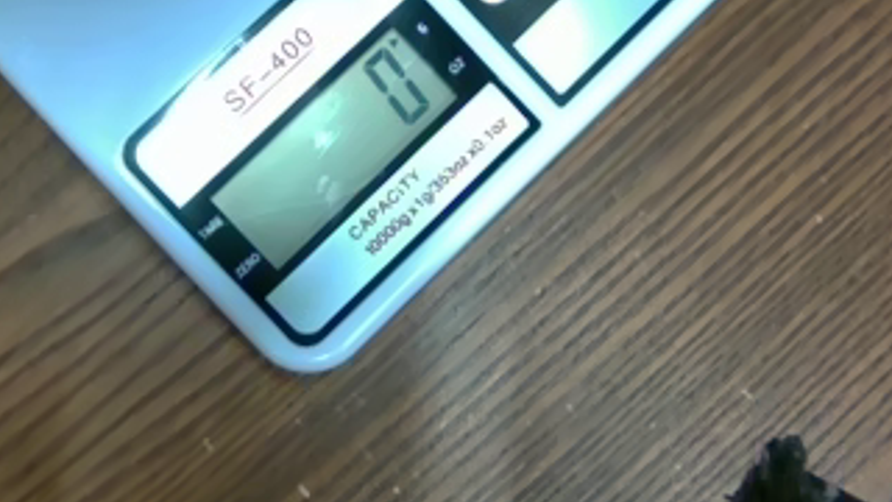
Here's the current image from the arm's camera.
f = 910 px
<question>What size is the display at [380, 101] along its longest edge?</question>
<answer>approx. 5.0 cm</answer>
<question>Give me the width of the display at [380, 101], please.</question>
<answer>approx. 2.0 cm</answer>
